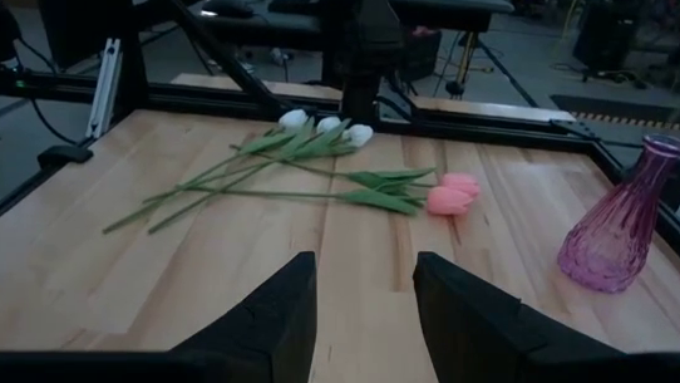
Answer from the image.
The spot at pixel (x=339, y=134) or the spot at pixel (x=117, y=176), which one's closer?
The spot at pixel (x=117, y=176)
Is it the spot at pixel (x=535, y=60) or the spot at pixel (x=321, y=87) that's closer to the camera?
The spot at pixel (x=321, y=87)
Would you say the spot at pixel (x=144, y=150) sits under 1.3 m away from the camera?
Yep
Looking at this photo, is the spot at pixel (x=542, y=94) or the spot at pixel (x=355, y=143) farther from where the picture was taken?
The spot at pixel (x=542, y=94)
